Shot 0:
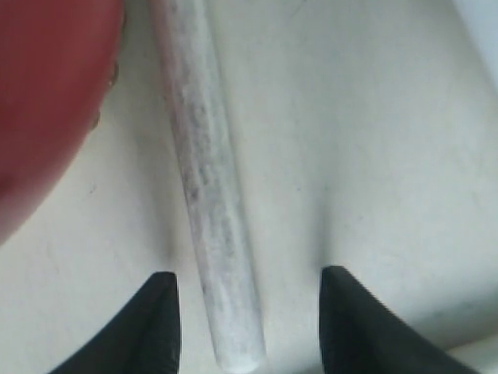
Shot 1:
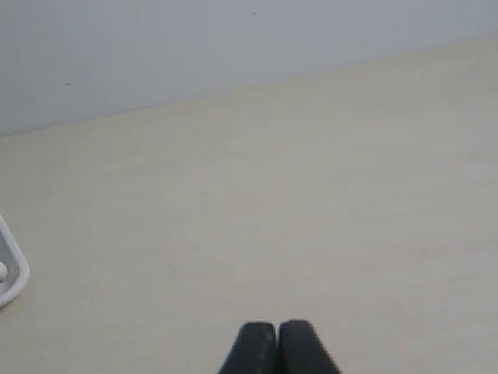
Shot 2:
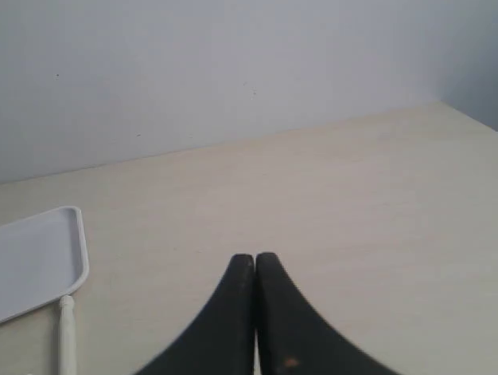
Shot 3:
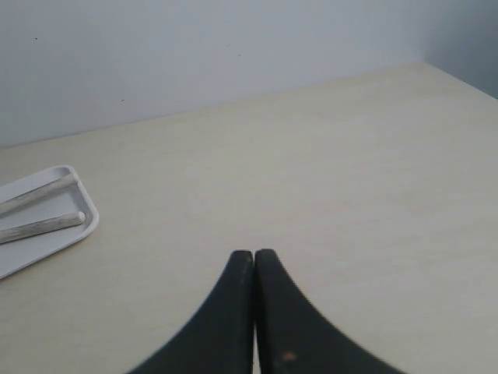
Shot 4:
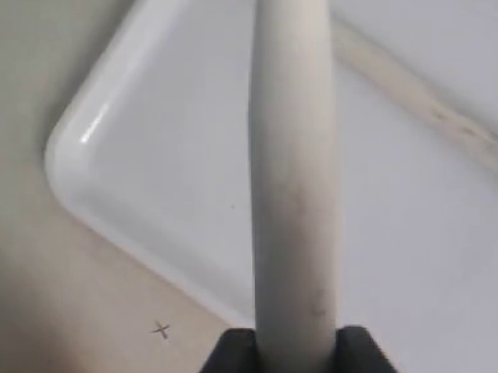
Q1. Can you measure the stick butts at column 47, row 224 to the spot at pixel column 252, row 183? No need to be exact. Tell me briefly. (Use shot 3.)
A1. Best guess: 243 mm.

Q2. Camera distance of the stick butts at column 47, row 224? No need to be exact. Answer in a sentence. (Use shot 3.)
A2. I'd say 447 mm.

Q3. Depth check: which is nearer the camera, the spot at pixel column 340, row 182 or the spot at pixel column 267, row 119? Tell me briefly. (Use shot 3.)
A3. The spot at pixel column 340, row 182.

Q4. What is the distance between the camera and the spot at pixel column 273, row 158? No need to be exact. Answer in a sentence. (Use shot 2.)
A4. Its depth is about 620 mm.

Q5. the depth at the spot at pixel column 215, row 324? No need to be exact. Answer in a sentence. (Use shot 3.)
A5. The spot at pixel column 215, row 324 sits about 77 mm away.

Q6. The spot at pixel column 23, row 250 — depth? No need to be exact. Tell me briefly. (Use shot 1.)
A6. Around 487 mm.

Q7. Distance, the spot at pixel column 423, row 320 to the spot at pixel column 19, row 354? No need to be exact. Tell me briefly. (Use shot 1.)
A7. roughly 251 mm

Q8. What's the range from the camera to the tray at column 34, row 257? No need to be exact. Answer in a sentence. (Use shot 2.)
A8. It's 478 mm away.

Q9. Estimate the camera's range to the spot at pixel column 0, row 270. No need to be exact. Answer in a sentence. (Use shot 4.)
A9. Its depth is about 323 mm.

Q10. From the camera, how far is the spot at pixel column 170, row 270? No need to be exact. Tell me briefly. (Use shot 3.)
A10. Close to 371 mm.

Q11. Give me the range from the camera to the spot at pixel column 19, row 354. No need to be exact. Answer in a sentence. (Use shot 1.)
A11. It's about 391 mm away.

